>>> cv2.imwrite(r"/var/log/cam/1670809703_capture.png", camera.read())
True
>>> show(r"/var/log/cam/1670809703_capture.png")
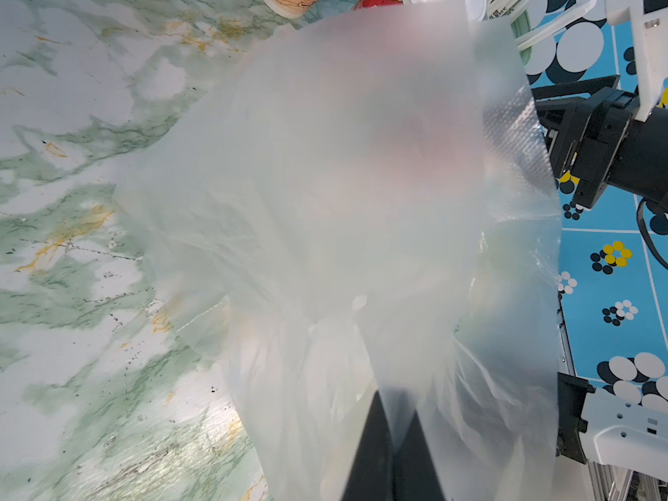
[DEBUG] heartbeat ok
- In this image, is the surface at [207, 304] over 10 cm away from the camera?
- Yes.
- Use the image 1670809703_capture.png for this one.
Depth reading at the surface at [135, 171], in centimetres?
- Approximately 27.8 cm.
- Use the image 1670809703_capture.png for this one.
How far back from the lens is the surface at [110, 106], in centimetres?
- Approximately 27.0 cm.
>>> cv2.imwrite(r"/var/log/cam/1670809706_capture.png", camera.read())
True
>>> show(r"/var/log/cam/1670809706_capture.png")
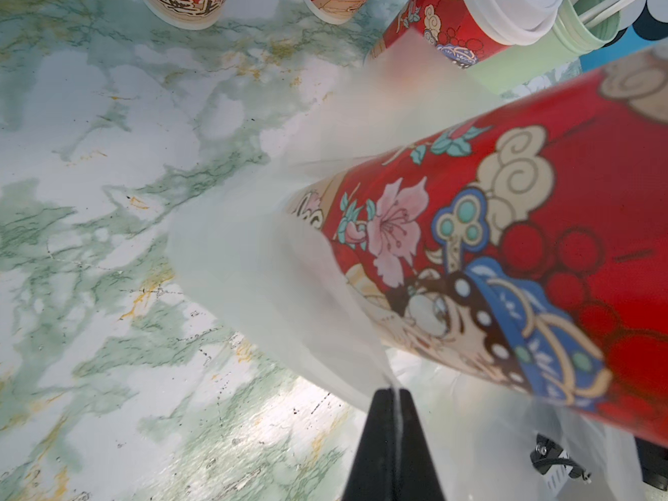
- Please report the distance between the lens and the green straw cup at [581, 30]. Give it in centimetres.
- Approximately 25.5 cm.
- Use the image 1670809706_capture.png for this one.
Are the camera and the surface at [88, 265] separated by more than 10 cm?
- Yes.
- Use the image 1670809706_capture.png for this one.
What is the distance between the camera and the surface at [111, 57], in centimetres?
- Approximately 25.8 cm.
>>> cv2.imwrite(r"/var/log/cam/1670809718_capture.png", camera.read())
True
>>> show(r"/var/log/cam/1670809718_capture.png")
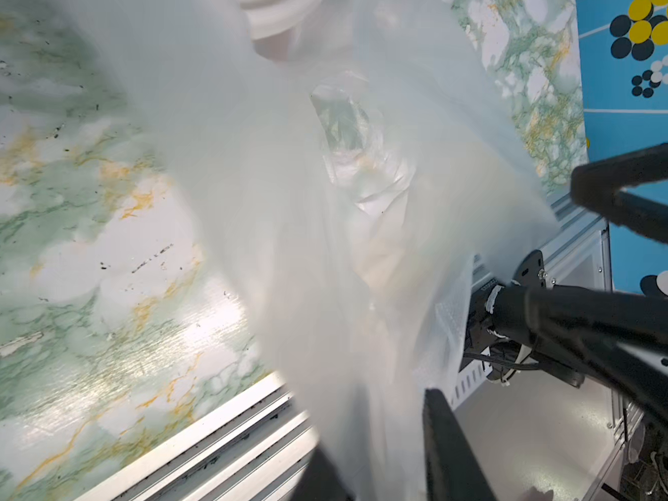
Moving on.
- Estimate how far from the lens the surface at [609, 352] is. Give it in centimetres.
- Approximately 8.6 cm.
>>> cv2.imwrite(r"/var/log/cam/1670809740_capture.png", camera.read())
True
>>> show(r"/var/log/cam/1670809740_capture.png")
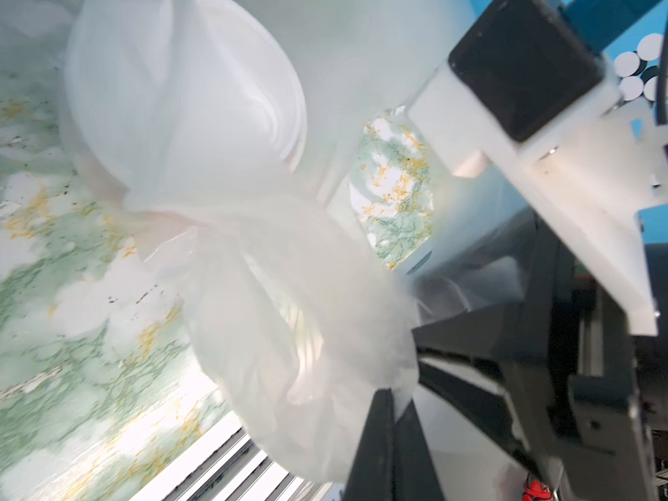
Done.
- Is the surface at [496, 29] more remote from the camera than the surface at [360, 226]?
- No.
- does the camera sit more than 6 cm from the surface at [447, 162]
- Yes.
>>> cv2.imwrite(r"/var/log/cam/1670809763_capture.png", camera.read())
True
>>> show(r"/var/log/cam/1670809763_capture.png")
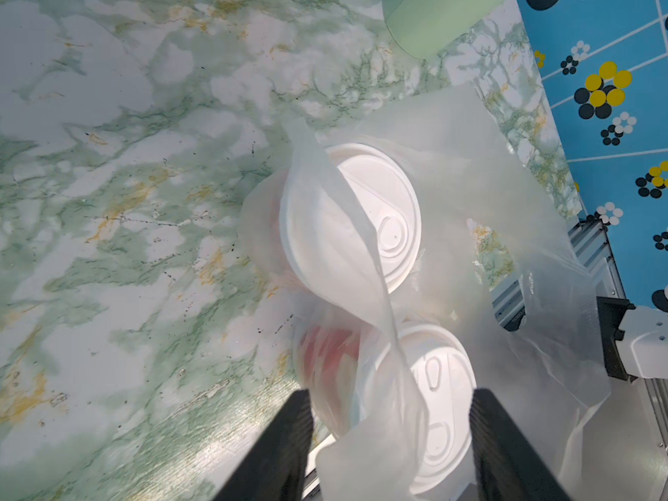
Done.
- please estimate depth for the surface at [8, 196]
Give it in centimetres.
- Approximately 27.4 cm.
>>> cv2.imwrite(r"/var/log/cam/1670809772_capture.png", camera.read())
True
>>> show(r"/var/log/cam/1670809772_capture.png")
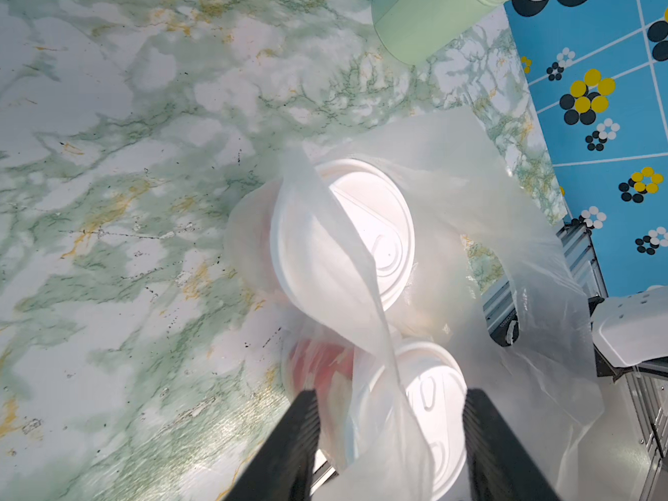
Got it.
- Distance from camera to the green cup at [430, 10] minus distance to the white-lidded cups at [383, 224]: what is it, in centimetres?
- Approximately 16.5 cm.
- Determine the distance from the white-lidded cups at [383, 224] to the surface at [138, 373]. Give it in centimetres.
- Approximately 23.1 cm.
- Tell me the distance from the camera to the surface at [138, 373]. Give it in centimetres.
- Approximately 30.1 cm.
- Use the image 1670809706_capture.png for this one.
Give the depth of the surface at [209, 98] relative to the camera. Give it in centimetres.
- Approximately 28.2 cm.
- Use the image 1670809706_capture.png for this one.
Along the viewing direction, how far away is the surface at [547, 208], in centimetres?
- Approximately 5.7 cm.
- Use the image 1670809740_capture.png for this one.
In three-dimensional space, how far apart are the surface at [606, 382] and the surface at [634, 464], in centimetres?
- Approximately 2.4 cm.
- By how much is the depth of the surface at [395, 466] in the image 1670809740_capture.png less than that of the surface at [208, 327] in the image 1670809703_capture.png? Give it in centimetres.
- 22.8 cm.
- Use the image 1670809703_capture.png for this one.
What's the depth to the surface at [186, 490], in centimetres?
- Approximately 29.7 cm.
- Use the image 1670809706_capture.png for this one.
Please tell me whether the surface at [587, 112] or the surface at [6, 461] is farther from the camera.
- The surface at [6, 461].
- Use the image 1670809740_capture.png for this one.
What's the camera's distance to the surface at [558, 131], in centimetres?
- Approximately 7.5 cm.
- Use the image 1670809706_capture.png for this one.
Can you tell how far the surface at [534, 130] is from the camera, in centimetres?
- Approximately 6.3 cm.
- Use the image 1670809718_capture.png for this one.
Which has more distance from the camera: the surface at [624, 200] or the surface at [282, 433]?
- The surface at [282, 433].
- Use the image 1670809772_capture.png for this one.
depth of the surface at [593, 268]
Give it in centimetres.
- Approximately 64.8 cm.
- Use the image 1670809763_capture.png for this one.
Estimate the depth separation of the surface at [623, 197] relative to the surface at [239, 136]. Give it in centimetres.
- Approximately 23.7 cm.
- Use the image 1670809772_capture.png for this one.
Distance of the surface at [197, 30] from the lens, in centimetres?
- Approximately 32.1 cm.
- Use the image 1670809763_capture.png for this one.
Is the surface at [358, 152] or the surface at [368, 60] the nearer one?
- The surface at [358, 152].
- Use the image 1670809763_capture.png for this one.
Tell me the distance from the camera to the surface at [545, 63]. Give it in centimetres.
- Approximately 59.2 cm.
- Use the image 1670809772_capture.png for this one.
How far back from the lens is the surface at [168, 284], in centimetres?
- Approximately 31.1 cm.
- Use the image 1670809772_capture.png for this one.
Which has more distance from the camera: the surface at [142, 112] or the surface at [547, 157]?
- The surface at [547, 157].
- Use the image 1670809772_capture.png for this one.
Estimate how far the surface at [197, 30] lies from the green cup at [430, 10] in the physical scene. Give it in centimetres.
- Approximately 25.2 cm.
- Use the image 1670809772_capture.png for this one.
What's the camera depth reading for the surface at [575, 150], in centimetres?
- Approximately 60.3 cm.
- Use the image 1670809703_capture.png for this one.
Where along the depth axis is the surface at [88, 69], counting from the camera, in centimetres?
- Approximately 26.3 cm.
